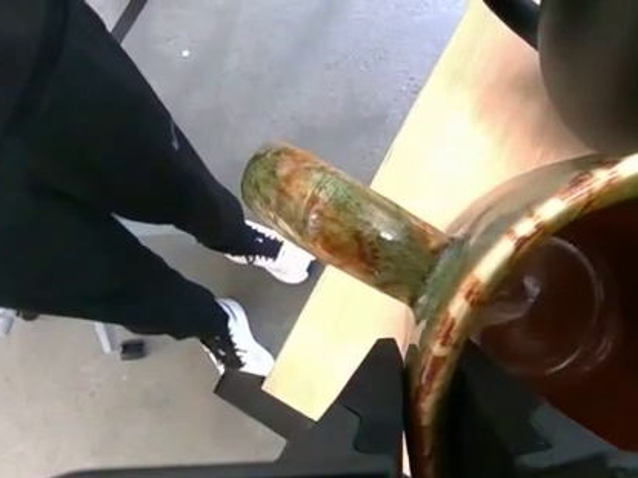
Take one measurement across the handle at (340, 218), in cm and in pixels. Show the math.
Physical size ≈ 1.8 cm
Edges: (318, 256), (360, 185)
Size in pixels = √((360 − 318)² + (256 − 185)²) = 82 px
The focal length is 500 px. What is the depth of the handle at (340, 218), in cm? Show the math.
Distance from the camera = focal length × physical size / size in pixels = 500 × 1.8 / 82 = 11.0 cm
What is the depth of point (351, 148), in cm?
124.3
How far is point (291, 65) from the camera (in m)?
1.360
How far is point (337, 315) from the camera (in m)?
0.213
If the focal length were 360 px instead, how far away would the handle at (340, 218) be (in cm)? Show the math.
Distance from the camera = focal length × physical size / size in pixels = 360 × 1.8 / 82 = 7.9 cm
